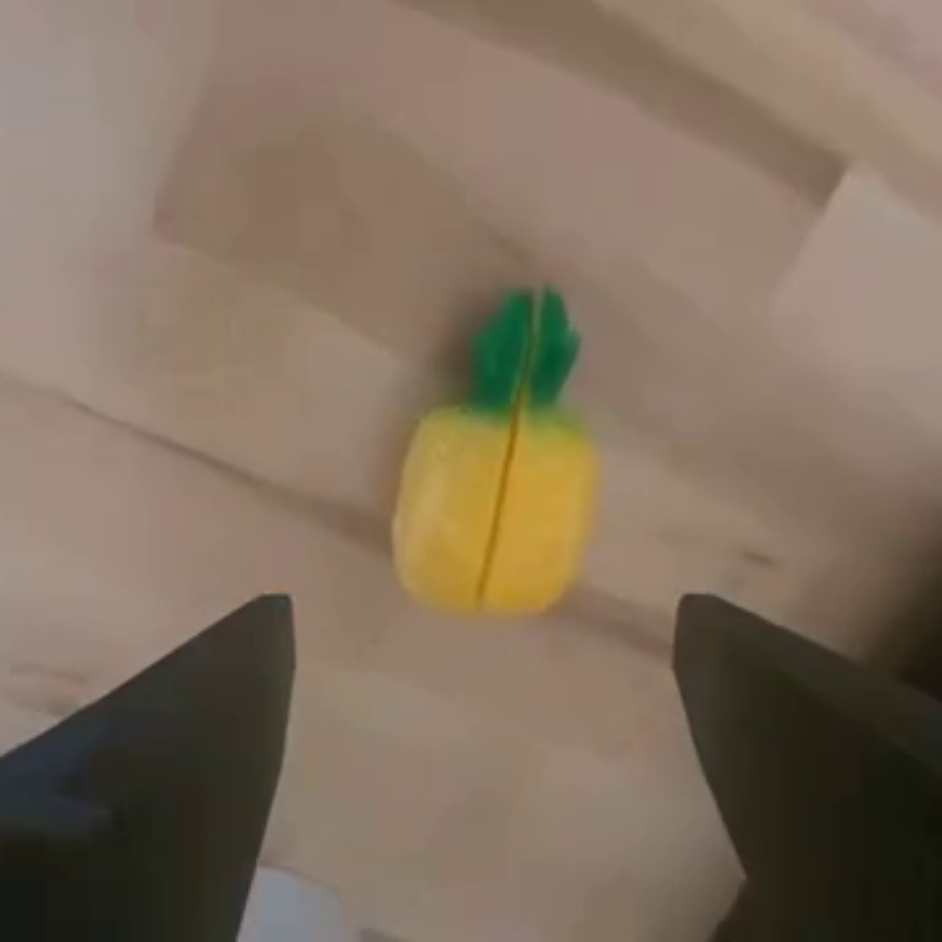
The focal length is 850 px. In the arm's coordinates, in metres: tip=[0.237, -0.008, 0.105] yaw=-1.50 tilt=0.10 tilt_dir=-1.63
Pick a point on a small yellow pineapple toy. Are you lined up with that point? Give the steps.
Small yellow pineapple toy: pixel (503, 467)
Spot straight below the gripper: (409, 376)
Gap right in the image ≈ 0.018 m
Gap up in the image ≈ -0.012 m
Image right, in the arm's axes = (cos(yaw), sin(yaw)) = (cos(-1.50), sin(-1.50)) = (0.071, -0.997)
Image up, in the arm's axes = (-sin(yaw), cos(yaw)) = (0.997, 0.071)
Move = gap right · image right + gap up · image up = 0.018 · (0.071, -0.997) + (-0.012) · (0.997, 0.071) = (-0.011, -0.019) m
New position = tip + move = (0.237, -0.008) + (-0.011, -0.019) = (0.226, -0.027) m
Distance to move = √((-0.011)² + (-0.019)²) = 0.022 m
Lined up (within 0.02 m)? 0.022 ≥ 0.02, so no
